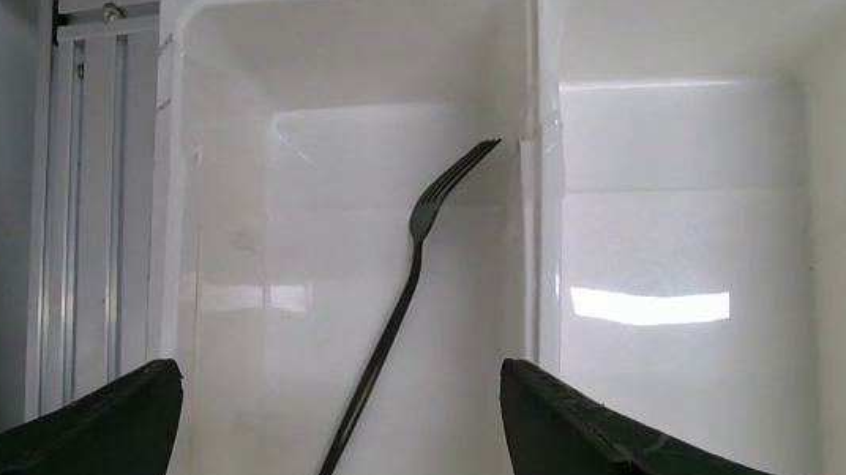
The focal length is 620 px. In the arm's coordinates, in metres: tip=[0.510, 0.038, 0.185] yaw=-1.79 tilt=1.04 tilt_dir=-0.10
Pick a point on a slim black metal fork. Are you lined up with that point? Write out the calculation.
Slim black metal fork: at (426, 209)
Spot straight below the gripper: (409, 383)
Gap right in the picture ≈ 0.011 m
Gap up in the picture ≈ 0.084 m
Picture right, in the arm's axes = (cos(yaw), sin(yaw)) = (cos(-1.79), sin(-1.79)) = (-0.217, -0.976)
Picture up, in the arm's axes = (-sin(yaw), cos(yaw)) = (0.976, -0.217)
Move = gap right · picture right + gap up · picture up = 0.011 · (-0.217, -0.976) + 0.084 · (0.976, -0.217) = (0.080, -0.029) m
Target = tip + move = (0.510, 0.038) + (0.080, -0.029) = (0.590, 0.009) m
Distance to move = √(0.080² + (-0.029)²) = 0.085 m
Lined up (within 0.02 m)? 0.085 ≥ 0.02, so no
